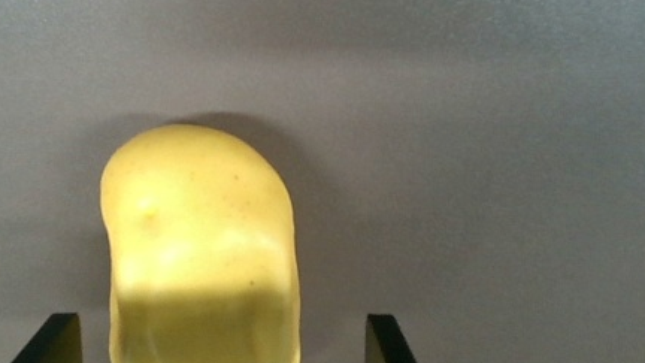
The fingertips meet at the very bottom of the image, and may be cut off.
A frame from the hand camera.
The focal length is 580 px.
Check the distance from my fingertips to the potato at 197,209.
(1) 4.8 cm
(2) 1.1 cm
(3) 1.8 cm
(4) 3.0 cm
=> 1
